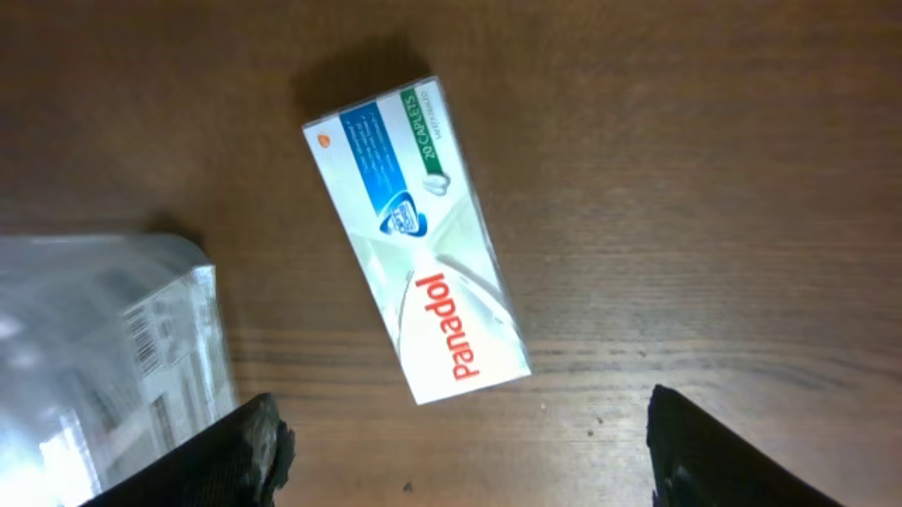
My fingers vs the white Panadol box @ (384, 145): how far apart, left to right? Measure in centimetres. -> Probably 2.3 cm left.
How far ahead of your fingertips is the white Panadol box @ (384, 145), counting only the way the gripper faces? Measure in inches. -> Roughly 3.6 in.
